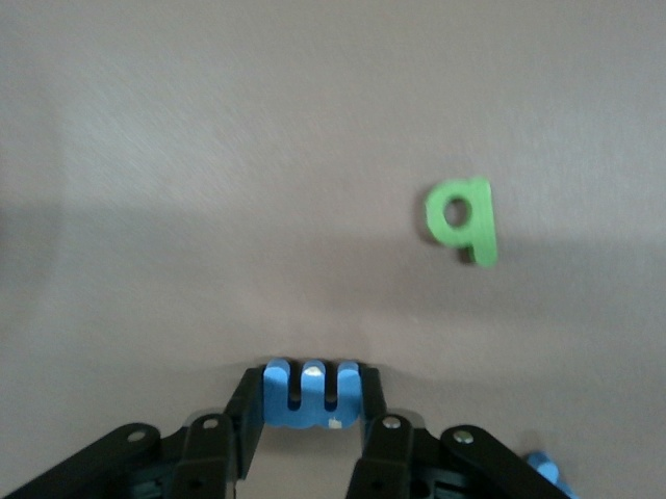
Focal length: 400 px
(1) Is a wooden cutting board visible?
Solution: no
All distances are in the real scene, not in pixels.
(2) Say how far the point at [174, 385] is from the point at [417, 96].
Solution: about 5.8 inches
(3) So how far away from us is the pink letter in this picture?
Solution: not visible
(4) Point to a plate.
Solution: not in frame
